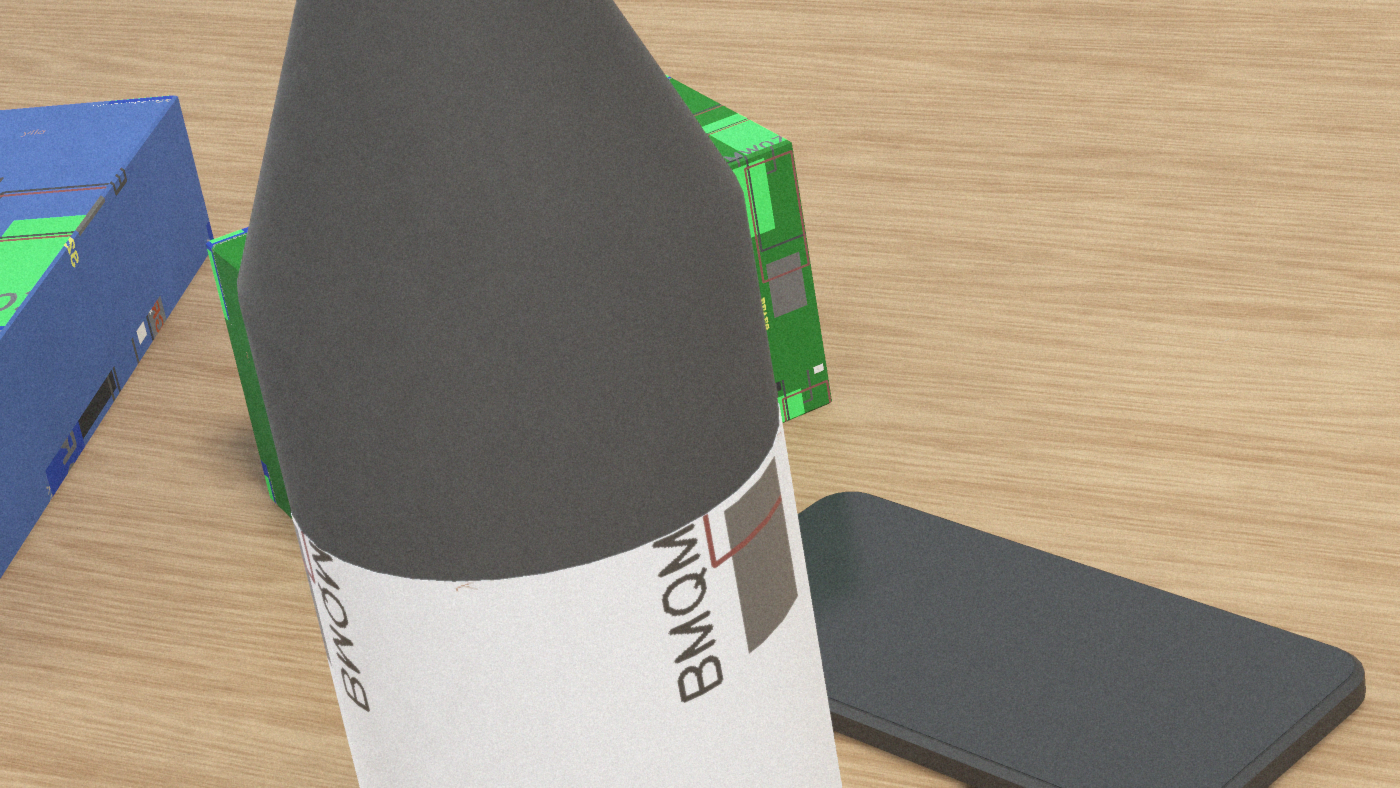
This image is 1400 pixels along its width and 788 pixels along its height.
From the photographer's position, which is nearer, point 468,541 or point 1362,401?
point 468,541

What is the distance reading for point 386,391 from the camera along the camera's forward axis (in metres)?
0.441

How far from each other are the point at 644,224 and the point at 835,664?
0.832 feet

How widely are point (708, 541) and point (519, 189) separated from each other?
6.2 centimetres

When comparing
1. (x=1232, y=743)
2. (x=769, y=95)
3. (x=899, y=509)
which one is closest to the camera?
(x=1232, y=743)

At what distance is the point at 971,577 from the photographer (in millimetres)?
703

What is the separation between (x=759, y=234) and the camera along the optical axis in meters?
0.772

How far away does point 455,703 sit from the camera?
466mm

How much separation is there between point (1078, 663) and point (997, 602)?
3.2cm

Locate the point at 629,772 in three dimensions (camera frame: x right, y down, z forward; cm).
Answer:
(-1.0, 5.6, 47.0)

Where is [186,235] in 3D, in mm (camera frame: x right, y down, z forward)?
(-149, -46, 924)

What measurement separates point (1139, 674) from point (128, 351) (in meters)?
0.337

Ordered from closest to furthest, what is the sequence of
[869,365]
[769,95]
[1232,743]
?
[1232,743], [869,365], [769,95]

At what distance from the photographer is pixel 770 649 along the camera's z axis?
1.571 feet

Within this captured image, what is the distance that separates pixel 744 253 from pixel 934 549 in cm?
26.3

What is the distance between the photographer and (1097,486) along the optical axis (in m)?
0.745

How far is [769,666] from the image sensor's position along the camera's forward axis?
47.9cm

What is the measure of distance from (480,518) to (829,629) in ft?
0.833

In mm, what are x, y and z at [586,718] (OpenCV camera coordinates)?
(-17, 47, 464)

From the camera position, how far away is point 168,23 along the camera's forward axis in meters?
1.126

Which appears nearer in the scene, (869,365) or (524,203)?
(524,203)

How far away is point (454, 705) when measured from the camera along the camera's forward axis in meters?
0.466

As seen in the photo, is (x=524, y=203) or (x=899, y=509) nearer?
(x=524, y=203)
